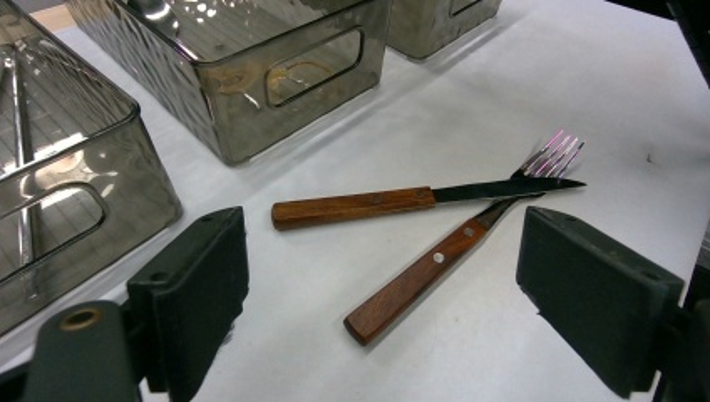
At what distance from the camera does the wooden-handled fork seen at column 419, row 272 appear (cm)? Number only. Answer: 19.1
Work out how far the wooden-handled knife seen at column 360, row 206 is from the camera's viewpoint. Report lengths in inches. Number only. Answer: 8.4
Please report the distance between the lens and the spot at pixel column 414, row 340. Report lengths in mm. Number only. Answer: 178
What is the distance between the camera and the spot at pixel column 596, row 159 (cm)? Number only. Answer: 26.7
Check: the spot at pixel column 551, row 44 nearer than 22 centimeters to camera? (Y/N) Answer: N.
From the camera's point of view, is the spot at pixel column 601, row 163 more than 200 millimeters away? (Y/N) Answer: Y.
